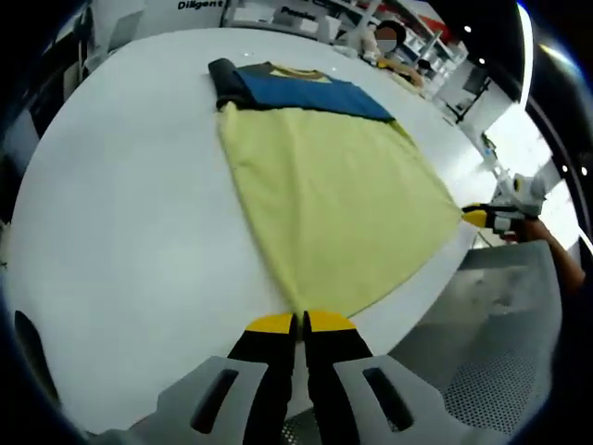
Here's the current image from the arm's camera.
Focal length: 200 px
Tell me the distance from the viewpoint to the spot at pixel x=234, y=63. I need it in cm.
About 28.4 cm.
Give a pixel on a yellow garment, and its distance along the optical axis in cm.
x=325, y=195, 18.0 cm
